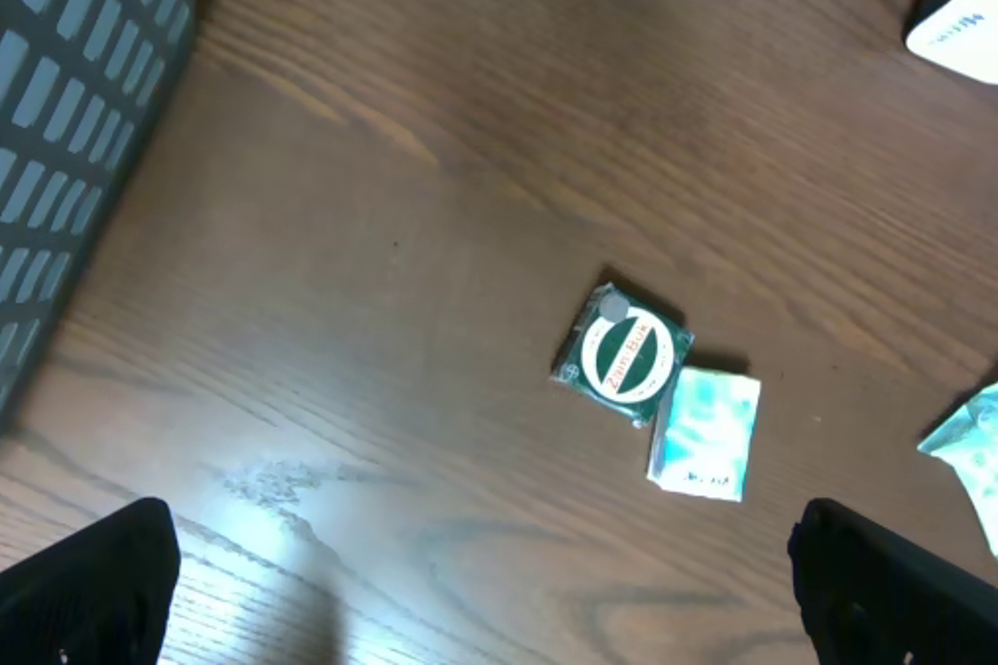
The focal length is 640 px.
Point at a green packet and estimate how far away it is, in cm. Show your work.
Pixel: (621, 359)
Endpoints: (574, 327), (670, 381)
Apparent size = √((670 - 574)² + (381 - 327)²) = 110 px
Actual size ≈ 6.6 cm
Depth = focal length × actual size / apparent size = 640 × 6.6 / 110 = 38.4 cm
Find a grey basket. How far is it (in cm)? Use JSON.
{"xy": [16, 54], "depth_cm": 21.3}
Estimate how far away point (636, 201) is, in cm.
40.5
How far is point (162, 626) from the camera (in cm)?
9.5
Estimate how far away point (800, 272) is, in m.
0.42
